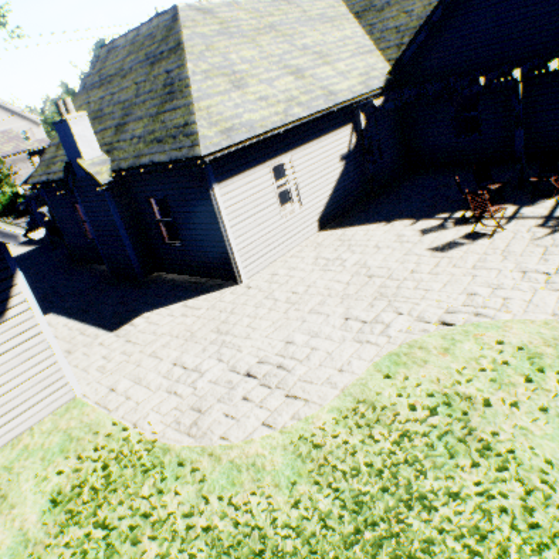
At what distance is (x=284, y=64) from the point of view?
1486 cm

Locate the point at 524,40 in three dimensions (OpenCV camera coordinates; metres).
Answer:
(7.54, -7.39, 14.16)

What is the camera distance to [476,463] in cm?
530

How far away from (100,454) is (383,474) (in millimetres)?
4318

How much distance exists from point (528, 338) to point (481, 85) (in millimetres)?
8470

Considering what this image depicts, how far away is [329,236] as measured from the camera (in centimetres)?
1367

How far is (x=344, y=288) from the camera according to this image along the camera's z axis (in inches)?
404

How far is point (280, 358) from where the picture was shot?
27.4 ft

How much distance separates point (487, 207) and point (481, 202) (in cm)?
18

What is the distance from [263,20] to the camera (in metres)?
16.9

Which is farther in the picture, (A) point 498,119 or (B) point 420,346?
(A) point 498,119

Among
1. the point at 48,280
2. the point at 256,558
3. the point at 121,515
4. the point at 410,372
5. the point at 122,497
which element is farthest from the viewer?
the point at 48,280

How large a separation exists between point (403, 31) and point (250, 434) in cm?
1708

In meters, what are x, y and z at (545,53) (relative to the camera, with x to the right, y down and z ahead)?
(8.08, -6.90, 13.99)

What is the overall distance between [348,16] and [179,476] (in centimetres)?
2037

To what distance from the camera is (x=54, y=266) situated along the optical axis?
19.0 metres

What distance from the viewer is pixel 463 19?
1489 centimetres

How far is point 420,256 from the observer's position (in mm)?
10816

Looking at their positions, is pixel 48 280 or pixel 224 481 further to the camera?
pixel 48 280

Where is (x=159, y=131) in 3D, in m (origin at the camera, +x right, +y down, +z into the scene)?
(-3.30, -4.07, 12.27)

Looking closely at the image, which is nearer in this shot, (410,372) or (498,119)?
(410,372)

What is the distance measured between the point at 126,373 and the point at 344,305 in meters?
4.68

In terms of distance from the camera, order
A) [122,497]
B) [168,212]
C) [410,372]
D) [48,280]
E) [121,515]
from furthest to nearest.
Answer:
[48,280] > [168,212] > [410,372] > [122,497] > [121,515]
